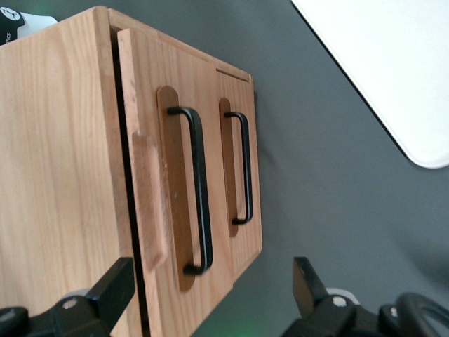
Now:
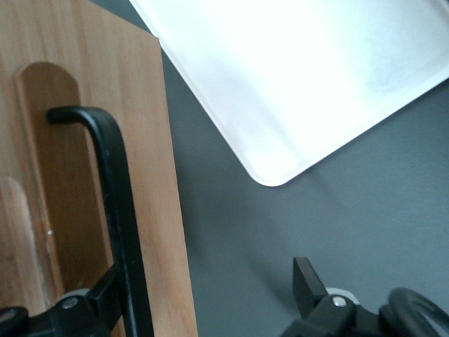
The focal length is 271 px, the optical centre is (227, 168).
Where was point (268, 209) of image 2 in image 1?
[422, 190]
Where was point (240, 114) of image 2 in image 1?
[401, 102]
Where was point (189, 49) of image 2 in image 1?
[350, 45]
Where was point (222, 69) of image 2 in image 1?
[385, 62]
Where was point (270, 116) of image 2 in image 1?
[434, 104]
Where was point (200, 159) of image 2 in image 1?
[352, 144]
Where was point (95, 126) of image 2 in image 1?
moved
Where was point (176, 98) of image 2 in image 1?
[331, 89]
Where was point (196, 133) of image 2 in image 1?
[349, 121]
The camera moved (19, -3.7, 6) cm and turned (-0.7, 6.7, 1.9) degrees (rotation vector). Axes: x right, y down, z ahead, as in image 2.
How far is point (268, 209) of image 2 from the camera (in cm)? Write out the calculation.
Match in image 1: (422, 190)
Lens distortion: small
Without the rotation = (422, 190) rotated by (0.7, -6.7, -1.9) degrees = (378, 180)
Disparity in x = 378 - 268 = 110 px
Pixels from centre = 378 - 227 = 151 px
Depth = (focal length * move right - pixels from centre * move ahead) / disparity = (271 * 19 - 151 * 6) / 110 = (5149 - 906) / 110 = 4243 / 110 = 38.6 cm
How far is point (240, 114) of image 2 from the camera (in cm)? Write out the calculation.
Match in image 1: (401, 102)
Lens distortion: small
Without the rotation = (401, 102) rotated by (0.7, -6.7, -1.9) degrees = (358, 98)
Disparity in x = 358 - 240 = 118 px
Pixels from centre = 358 - 227 = 131 px
Depth = (focal length * move right - pixels from centre * move ahead) / disparity = (271 * 19 - 131 * 6) / 118 = (5149 - 786) / 118 = 4363 / 118 = 37.0 cm
